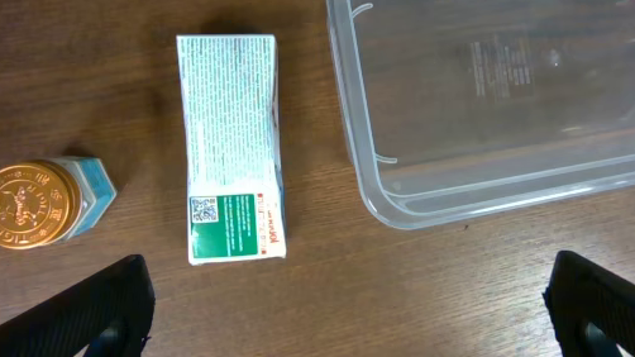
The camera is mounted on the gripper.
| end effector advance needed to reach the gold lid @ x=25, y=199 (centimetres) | 7.7 |
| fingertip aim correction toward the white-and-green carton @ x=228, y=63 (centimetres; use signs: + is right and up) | [-6.5, 0.9] |
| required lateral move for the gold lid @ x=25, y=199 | left |
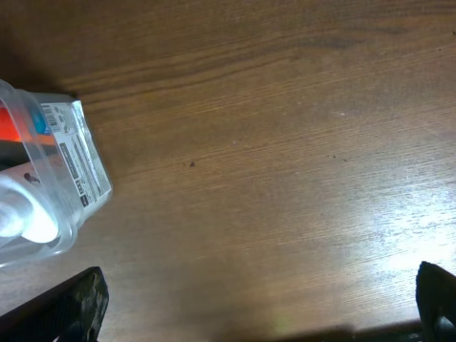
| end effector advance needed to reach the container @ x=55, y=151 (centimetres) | 14.8 |
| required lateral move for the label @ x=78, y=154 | left |
